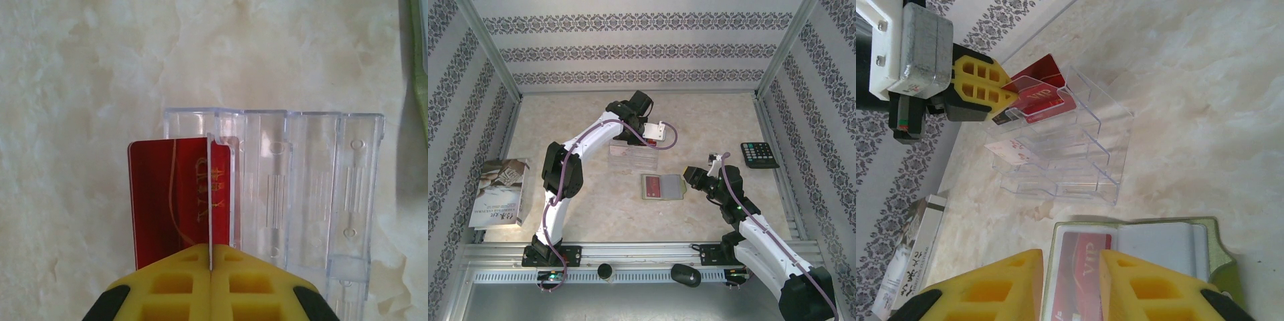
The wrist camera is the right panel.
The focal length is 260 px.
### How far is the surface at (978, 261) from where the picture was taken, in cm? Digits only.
42.3

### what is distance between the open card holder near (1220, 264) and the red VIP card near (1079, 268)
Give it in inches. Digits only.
4.7

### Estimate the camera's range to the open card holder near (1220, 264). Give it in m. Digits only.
0.178

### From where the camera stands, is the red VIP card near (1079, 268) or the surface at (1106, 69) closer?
red VIP card near (1079, 268)

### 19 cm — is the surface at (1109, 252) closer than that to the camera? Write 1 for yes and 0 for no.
1

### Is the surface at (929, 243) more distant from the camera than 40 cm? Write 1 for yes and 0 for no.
1

